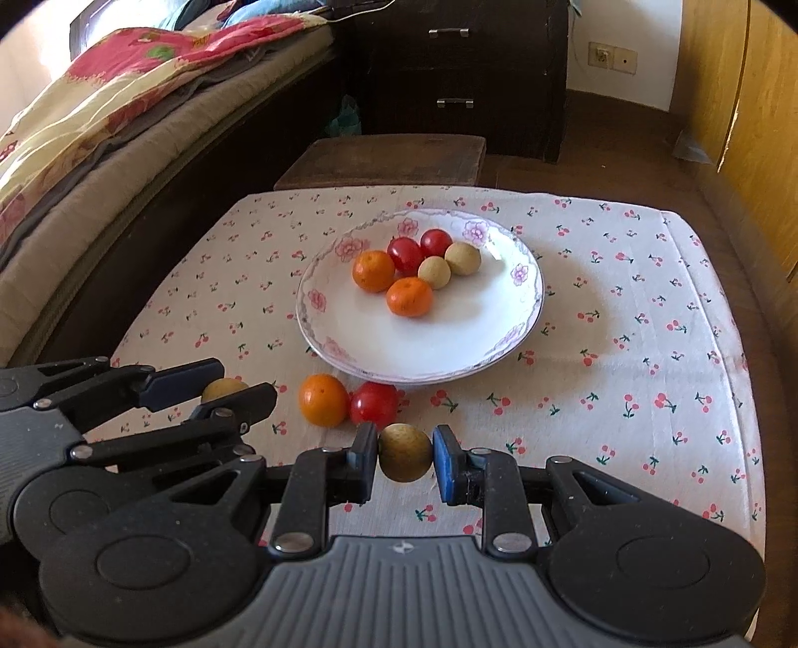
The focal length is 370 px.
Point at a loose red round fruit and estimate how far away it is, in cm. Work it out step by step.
Location: (374, 405)
Opposite edges: (351, 399), (398, 411)
Size in the image = sqrt((398 - 351)**2 + (411 - 399)**2) = 49 px
Real size ~ 3.0 cm
Distance = focal length * real size / size in the image = 370 * 3.0 / 49 = 22.7 cm
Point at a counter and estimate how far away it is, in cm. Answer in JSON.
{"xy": [623, 349], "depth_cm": 24.6}
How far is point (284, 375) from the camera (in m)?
0.275
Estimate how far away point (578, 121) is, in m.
1.018
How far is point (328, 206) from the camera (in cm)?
41.5
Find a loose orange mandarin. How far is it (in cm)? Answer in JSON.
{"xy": [323, 400], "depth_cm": 22.9}
